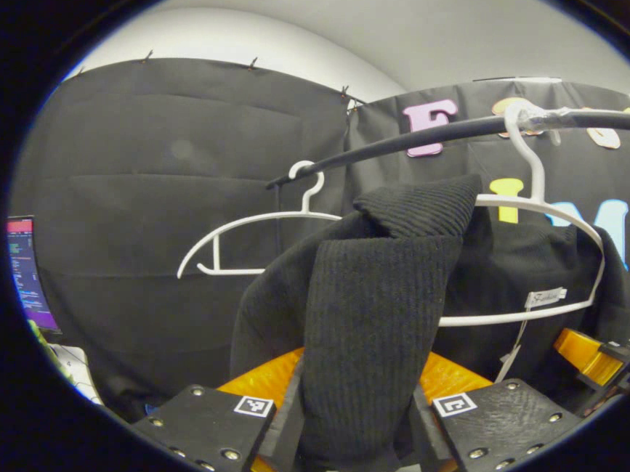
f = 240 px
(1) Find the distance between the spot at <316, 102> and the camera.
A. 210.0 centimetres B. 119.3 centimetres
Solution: B
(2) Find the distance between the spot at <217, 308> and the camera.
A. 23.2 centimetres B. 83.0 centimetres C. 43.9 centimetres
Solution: B
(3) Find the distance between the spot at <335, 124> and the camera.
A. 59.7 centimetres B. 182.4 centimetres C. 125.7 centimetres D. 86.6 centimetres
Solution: C
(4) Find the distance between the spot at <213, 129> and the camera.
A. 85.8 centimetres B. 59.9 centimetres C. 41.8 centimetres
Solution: A
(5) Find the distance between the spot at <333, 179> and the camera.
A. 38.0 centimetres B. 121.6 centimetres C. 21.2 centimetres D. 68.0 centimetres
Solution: B
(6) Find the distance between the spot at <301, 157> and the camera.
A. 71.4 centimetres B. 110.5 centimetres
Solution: B
